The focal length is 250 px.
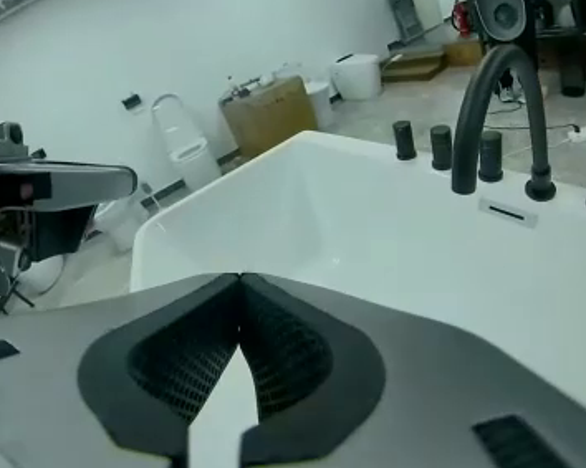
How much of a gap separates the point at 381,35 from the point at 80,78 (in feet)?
13.155

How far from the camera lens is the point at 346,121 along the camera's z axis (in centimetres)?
245.3

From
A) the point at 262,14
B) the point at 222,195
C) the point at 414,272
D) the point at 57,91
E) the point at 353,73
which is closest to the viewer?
the point at 414,272

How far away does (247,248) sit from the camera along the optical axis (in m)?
0.937

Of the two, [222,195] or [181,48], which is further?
[181,48]

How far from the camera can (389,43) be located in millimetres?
3061

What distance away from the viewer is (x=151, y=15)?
1.525 metres

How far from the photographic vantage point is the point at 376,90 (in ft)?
8.583

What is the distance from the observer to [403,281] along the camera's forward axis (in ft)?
2.535

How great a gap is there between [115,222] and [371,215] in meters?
1.861

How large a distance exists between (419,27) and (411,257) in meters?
4.263

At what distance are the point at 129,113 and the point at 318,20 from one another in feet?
8.358

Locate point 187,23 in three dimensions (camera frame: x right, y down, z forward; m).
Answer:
(-0.994, -2.048, 1.739)

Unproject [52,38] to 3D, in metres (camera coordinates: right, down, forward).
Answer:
(-2.215, -1.661, 1.150)

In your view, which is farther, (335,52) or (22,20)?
(335,52)

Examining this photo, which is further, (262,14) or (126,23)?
(262,14)

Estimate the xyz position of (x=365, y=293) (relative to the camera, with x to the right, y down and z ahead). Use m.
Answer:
(0.243, 0.205, 0.890)

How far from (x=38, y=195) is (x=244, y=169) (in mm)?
772

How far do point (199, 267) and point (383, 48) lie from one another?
12.861 feet

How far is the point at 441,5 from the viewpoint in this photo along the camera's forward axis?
3.282m

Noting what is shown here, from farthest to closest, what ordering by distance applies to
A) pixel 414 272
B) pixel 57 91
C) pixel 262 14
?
pixel 262 14
pixel 57 91
pixel 414 272

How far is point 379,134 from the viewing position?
6.611ft

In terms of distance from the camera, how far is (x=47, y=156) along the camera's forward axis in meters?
1.656
